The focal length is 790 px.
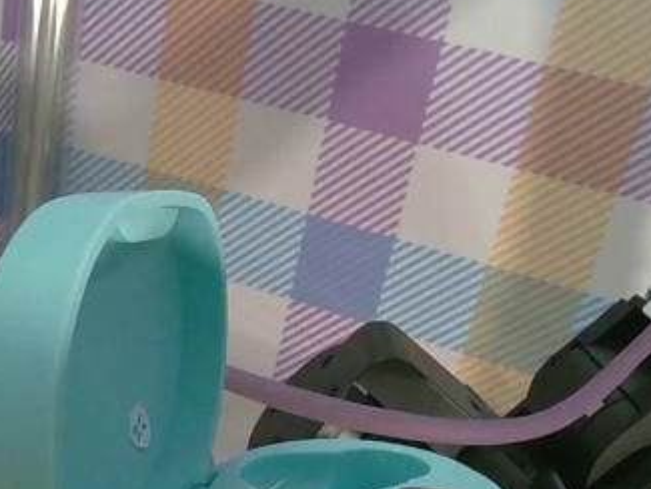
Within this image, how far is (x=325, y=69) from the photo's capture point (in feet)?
2.390

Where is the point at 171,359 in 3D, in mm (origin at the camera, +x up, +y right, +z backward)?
(-15, -19, -99)

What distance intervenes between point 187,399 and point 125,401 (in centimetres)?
1.7

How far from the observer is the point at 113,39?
789mm

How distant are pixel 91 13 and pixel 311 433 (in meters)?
0.646

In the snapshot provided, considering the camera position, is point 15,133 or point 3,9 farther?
point 15,133

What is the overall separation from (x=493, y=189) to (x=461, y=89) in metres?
0.090

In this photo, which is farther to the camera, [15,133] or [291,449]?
[15,133]

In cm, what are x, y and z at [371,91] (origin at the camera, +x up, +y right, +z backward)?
(13.5, 4.1, -71.8)

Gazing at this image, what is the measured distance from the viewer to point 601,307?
0.684m

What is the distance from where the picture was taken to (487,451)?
254 mm

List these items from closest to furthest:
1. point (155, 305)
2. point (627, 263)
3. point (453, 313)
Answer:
point (155, 305) < point (627, 263) < point (453, 313)

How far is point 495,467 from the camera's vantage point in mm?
252

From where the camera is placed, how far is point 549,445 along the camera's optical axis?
27.7 centimetres

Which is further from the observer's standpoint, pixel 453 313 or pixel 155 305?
pixel 453 313

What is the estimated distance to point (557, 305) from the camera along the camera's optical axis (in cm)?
69.6

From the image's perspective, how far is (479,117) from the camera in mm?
692

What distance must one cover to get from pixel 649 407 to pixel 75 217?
22.6cm

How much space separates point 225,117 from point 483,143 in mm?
246

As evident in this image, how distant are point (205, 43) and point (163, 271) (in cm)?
69.8

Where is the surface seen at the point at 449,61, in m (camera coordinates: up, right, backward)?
(0.156, 0.106, -0.692)

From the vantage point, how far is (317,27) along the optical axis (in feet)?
2.373

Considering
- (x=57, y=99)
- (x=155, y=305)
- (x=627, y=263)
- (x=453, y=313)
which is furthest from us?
(x=57, y=99)
